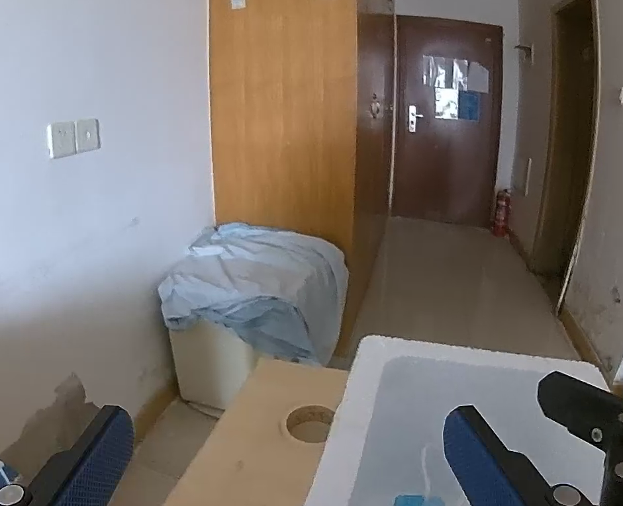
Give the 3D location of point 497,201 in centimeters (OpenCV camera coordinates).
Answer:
(171.2, -50.4, 347.8)

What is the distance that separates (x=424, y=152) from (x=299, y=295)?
2844 mm

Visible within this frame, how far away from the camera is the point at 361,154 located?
1.59 meters

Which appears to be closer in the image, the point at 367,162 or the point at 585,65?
the point at 367,162

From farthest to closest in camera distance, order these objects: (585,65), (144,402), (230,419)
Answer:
(585,65) > (144,402) > (230,419)

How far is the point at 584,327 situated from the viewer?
171.6cm

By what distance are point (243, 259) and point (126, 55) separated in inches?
30.66

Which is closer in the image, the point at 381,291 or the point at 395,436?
the point at 395,436

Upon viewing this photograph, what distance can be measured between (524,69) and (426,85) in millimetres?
929

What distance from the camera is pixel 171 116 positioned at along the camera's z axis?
124.8cm

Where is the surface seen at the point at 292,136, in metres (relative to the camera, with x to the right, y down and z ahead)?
(-0.067, -0.431, 1.468)

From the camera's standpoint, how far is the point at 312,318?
1.26m

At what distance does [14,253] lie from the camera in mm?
714

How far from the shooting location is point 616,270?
145.3 cm

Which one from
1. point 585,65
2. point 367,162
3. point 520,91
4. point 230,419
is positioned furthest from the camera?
point 520,91

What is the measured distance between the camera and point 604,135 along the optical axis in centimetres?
159.1

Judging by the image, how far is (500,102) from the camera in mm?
3264

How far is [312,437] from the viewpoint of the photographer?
14.95 inches

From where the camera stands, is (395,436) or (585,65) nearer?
(395,436)

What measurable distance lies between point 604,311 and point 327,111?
150.1 centimetres

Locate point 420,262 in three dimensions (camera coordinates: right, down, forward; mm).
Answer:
(765, 56, 2797)

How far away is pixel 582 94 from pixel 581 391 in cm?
283.8

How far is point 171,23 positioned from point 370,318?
5.250ft
